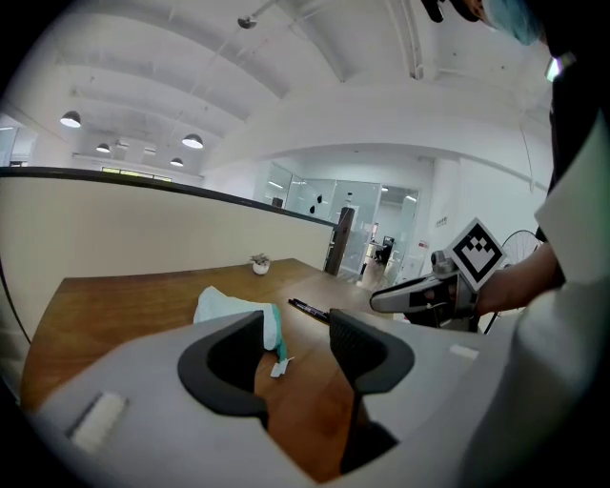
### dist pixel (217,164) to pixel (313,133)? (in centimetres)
Somewhere around 341.1 centimetres.

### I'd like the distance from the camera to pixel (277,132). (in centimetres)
Somewhere near 257.1 centimetres.

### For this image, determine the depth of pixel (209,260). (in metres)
0.469 metres or so.

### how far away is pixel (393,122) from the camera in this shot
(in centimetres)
The camera is 137.9 centimetres from pixel (393,122).

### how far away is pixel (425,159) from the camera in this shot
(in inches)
Roughly 101.3 inches.

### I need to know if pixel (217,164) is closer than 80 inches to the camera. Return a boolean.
False

